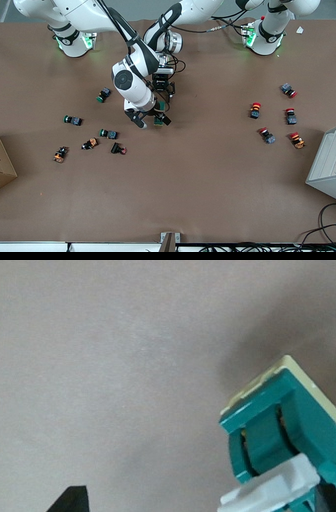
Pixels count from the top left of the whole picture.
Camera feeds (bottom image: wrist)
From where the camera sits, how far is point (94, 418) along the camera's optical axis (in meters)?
0.247

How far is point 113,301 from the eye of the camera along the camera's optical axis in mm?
208

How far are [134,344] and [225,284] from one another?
0.204 ft

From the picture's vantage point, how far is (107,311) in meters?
0.212

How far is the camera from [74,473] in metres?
0.273

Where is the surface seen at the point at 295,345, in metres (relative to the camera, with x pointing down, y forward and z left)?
(-0.020, 0.181, -0.063)

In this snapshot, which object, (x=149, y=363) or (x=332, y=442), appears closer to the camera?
(x=332, y=442)

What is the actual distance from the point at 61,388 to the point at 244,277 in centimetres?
13.3

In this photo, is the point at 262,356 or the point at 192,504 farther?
the point at 192,504

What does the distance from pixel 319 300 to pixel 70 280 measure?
0.132m

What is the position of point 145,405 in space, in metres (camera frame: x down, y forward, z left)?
(0.011, 0.229, 0.012)

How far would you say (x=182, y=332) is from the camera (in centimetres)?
20.1

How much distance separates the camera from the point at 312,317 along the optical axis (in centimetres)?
17.2

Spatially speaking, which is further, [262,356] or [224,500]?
[262,356]

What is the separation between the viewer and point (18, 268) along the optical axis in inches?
8.72

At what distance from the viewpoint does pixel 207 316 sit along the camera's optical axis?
0.192m
